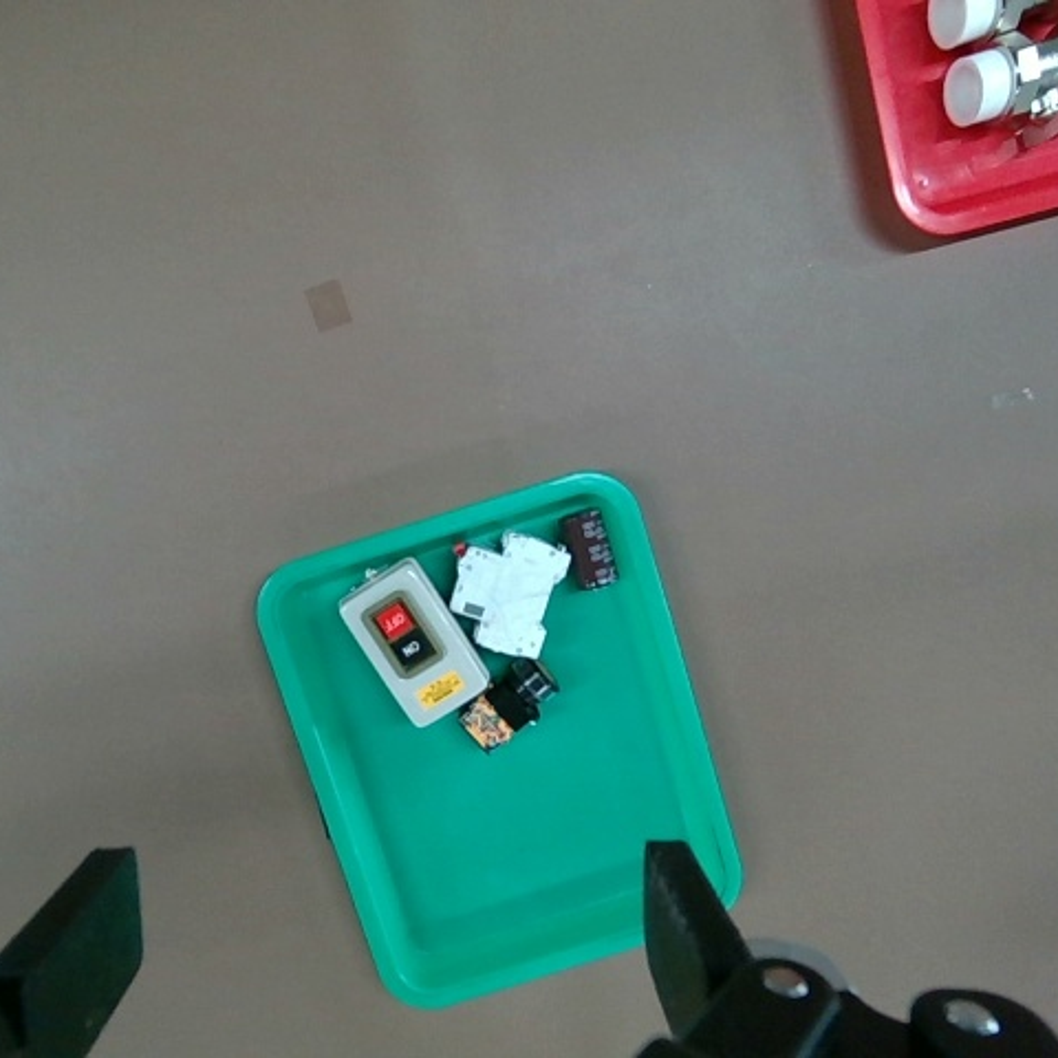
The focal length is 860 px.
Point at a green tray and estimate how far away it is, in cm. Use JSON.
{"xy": [494, 869], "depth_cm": 60.9}
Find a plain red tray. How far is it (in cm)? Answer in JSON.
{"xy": [959, 177], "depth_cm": 56.3}
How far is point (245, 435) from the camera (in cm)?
56.6
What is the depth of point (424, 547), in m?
0.56
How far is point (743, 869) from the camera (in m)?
0.61
